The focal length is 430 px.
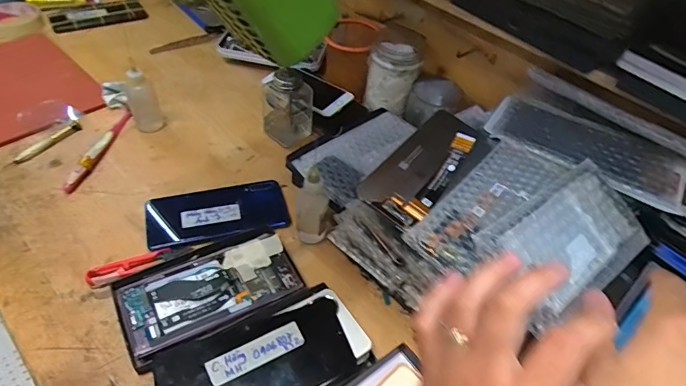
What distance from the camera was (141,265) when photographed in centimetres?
44.1

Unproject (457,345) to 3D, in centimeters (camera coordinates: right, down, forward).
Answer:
(6.6, 8.7, 24.8)

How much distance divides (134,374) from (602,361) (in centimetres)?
35.8

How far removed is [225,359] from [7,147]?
15.17 inches

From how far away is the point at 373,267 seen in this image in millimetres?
440

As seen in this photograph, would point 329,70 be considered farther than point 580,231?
Yes

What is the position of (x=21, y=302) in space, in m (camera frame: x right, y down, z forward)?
(-0.299, 0.102, 0.402)

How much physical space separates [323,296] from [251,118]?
310 mm

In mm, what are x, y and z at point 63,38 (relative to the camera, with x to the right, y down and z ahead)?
(-447, -246, 689)

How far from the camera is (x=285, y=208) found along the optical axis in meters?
0.521

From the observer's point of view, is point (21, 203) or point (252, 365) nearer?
point (252, 365)

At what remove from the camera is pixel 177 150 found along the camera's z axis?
22.54 inches

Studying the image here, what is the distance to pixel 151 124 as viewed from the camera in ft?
1.923

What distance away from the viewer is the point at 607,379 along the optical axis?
24.5 centimetres

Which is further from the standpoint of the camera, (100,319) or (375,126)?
(375,126)

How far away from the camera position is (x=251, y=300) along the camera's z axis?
421 mm

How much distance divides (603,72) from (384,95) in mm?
282

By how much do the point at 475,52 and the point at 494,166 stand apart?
22.0 cm

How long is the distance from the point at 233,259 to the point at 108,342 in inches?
5.14

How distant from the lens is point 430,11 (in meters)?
0.574

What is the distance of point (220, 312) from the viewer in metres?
0.407

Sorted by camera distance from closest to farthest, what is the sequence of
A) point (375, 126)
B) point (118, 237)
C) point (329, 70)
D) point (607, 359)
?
point (607, 359), point (118, 237), point (375, 126), point (329, 70)

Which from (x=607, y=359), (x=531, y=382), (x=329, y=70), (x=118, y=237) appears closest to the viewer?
(x=531, y=382)
